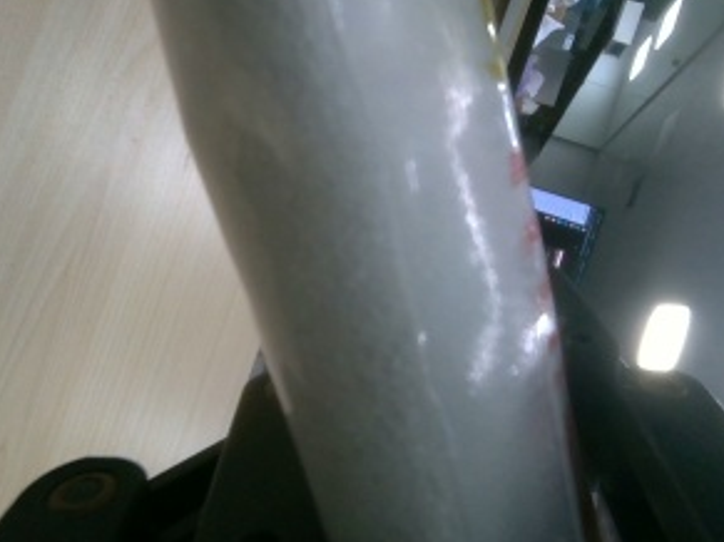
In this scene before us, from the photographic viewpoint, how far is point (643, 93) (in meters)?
3.884

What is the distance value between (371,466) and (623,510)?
31 mm

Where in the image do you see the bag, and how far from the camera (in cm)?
[401, 274], 5.5 cm

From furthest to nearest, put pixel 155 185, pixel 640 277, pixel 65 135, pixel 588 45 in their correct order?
pixel 640 277 → pixel 588 45 → pixel 155 185 → pixel 65 135

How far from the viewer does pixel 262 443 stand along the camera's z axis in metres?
0.069

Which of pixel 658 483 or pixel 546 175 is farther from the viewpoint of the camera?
pixel 546 175

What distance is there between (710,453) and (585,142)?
4.452m

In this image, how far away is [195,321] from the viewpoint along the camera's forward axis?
0.457 metres

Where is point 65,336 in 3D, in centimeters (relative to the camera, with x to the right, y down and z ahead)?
(-16.1, 3.6, 30.3)

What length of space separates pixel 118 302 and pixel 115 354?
4.1cm

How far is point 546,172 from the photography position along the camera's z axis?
4.039 m

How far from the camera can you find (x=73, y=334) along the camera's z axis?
0.308 m

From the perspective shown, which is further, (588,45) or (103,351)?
(588,45)

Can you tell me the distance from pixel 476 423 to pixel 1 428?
11.79 inches

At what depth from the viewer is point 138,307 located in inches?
14.34

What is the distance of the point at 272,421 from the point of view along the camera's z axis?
7.3cm

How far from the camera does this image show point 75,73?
9.64 inches

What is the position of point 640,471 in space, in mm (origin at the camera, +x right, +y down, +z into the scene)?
(31, 23, 59)
